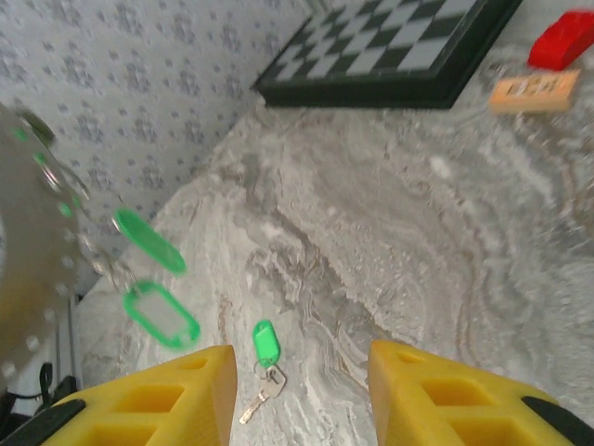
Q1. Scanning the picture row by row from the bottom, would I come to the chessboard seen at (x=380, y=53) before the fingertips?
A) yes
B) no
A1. B) no

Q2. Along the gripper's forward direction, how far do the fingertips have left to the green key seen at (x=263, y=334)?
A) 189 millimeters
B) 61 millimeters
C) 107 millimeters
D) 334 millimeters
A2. A) 189 millimeters

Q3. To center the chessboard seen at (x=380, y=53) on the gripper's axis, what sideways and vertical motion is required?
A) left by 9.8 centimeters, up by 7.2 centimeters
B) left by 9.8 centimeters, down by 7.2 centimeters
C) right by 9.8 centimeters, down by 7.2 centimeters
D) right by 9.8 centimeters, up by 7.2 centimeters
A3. D) right by 9.8 centimeters, up by 7.2 centimeters

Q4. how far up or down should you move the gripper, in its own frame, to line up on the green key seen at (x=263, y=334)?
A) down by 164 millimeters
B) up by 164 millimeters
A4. A) down by 164 millimeters

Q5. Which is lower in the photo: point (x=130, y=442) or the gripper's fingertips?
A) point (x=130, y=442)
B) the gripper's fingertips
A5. A) point (x=130, y=442)

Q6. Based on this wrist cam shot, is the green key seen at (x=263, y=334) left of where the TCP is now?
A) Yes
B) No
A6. A) Yes

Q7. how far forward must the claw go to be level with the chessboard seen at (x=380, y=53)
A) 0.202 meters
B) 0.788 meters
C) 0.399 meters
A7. C) 0.399 meters

